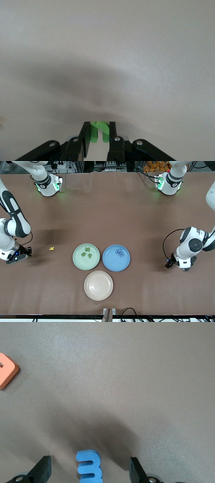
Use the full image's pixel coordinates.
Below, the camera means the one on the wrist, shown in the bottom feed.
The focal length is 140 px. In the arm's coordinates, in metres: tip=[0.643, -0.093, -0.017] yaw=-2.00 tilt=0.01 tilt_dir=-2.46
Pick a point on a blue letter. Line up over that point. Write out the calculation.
Blue letter: pixel (89, 469)
Where the gripper would land: (90, 464)
Gap right in the image ≈ 0.001 m
Gap up in the image ≈ 0.005 m, after correcting for the viewing angle (in raw pixels, the point is below the landing spot)
Image right, in the arm's axes = (cos(yaw), sin(yaw)) = (cos(-2.00), sin(-2.00)) = (-0.416, -0.909)
Image up, in the arm's axes = (-sin(yaw), cos(yaw)) = (0.909, -0.416)
Move = gap right × image right + gap up × image up = 0.001 × (-0.416, -0.909) + 0.005 × (0.909, -0.416) = (0.004, -0.003) m
New position = tip + move = (0.643, -0.093) + (0.004, -0.003) = (0.647, -0.096) m
Distance to move = √(0.004² + (-0.003)²) = 0.005 m
Lined up before the move (within 0.02 m)? 0.005 < 0.02, so yes
